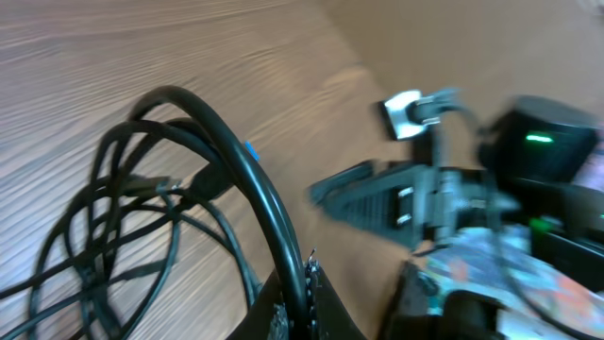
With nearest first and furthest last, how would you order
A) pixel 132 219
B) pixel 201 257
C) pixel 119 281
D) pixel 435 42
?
1. pixel 119 281
2. pixel 132 219
3. pixel 201 257
4. pixel 435 42

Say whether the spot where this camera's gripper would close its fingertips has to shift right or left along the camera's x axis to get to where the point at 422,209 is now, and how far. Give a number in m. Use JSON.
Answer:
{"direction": "right", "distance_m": 0.092}

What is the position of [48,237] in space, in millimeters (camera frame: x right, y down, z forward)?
(-233, 61, 278)

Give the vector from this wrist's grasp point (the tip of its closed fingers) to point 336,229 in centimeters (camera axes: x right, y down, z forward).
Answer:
(5.7, 6.4, 42.0)

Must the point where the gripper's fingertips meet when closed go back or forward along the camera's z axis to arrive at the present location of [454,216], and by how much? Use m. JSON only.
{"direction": "forward", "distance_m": 0.146}

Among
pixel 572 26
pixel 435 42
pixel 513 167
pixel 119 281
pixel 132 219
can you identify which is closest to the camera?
pixel 513 167

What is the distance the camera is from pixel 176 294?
1.067ft

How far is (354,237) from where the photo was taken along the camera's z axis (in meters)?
0.53

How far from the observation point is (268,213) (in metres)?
0.07

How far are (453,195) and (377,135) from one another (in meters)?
0.51

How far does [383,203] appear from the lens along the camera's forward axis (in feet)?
0.78

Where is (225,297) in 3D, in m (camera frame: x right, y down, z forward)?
(-0.091, 0.147, 0.356)

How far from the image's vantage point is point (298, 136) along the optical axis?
553 mm

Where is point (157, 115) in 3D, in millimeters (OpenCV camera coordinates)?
(-191, -72, 399)

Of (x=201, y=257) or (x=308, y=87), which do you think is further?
(x=308, y=87)

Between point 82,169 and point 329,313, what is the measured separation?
348 millimetres

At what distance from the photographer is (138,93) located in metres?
0.39

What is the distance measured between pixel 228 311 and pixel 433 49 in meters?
0.72

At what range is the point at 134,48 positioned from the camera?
415mm

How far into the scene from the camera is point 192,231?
364 millimetres

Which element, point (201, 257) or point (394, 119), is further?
point (201, 257)

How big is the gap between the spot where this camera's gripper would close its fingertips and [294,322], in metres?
0.02

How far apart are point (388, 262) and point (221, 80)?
1.416 ft

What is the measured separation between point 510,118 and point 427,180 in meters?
0.09

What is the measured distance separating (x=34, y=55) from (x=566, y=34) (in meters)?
0.89

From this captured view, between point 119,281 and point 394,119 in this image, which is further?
point 119,281

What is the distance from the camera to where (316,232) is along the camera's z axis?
485mm
